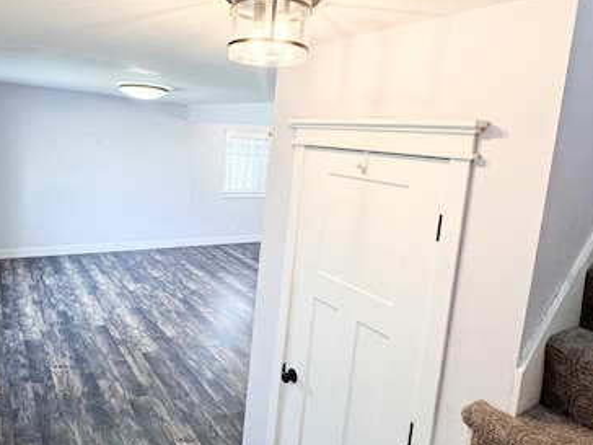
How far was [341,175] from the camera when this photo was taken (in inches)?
70.9

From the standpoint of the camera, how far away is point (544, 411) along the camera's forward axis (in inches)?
54.7

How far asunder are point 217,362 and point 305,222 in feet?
7.69

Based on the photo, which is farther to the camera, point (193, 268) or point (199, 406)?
point (193, 268)

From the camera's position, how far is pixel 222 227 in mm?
7628

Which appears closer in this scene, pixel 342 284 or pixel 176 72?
pixel 342 284

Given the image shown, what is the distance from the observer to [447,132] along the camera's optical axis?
4.66ft

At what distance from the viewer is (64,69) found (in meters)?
3.14

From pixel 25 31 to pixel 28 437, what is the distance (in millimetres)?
2397

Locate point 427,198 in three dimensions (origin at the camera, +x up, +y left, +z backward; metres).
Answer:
(0.09, -0.41, -1.52)

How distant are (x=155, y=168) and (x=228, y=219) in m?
1.70

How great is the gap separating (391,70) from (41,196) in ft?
18.3

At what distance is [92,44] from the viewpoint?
6.94ft

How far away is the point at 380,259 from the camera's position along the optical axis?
1.69 meters

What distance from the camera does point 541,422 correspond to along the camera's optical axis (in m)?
1.33

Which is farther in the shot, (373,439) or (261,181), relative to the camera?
(261,181)

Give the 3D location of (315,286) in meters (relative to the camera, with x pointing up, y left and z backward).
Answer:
(-0.26, -0.06, -1.95)

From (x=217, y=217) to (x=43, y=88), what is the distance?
3.47 meters

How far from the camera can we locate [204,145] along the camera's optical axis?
700cm

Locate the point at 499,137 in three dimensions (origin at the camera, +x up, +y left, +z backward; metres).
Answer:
(0.25, -0.56, -1.33)

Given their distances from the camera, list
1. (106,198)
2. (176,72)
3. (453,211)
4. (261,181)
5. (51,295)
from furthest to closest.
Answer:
1. (261,181)
2. (106,198)
3. (51,295)
4. (176,72)
5. (453,211)

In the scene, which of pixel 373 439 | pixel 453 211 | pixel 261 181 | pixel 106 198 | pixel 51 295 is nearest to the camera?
pixel 453 211

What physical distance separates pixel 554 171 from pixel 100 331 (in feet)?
12.9
